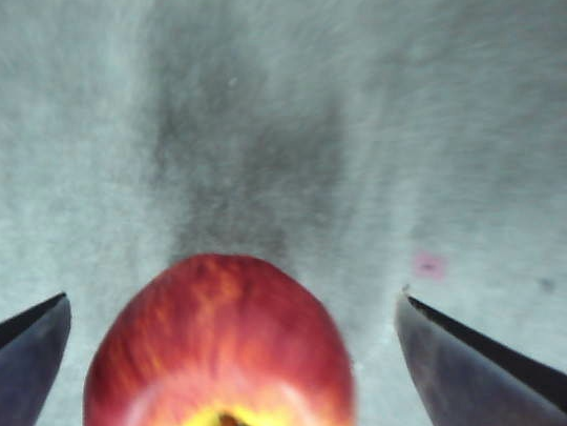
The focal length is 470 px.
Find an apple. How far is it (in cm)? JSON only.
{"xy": [218, 368], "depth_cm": 10.4}
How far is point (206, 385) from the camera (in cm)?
10.4
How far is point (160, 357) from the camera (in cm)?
10.6
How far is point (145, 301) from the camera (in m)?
0.118
